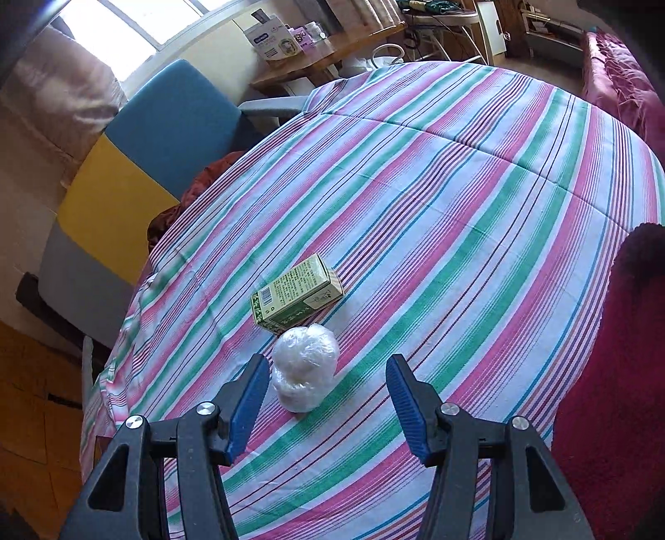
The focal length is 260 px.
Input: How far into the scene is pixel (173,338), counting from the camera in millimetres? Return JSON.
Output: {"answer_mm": 303}
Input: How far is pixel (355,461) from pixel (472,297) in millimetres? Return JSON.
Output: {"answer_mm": 138}
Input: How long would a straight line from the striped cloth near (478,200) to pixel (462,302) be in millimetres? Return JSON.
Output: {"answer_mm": 96}
